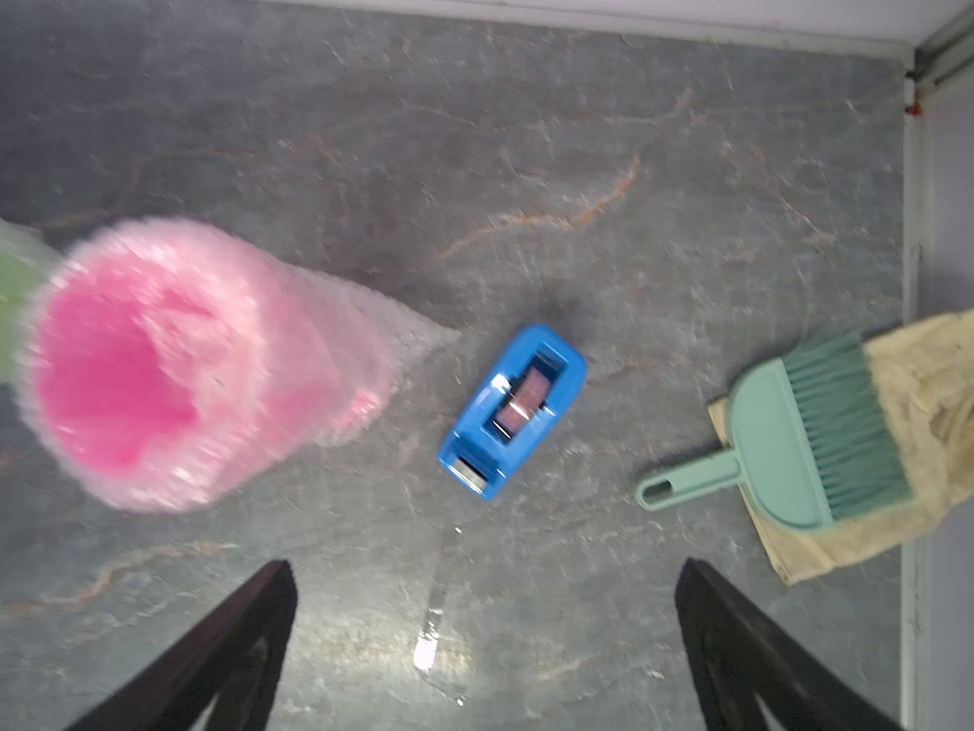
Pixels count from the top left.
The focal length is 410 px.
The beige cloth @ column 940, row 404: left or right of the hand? Hmm, right.
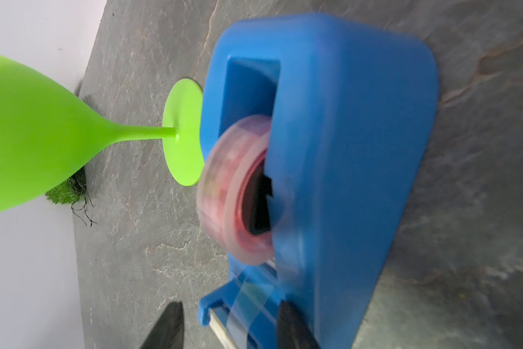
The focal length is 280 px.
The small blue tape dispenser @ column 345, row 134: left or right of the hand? Hmm, right.
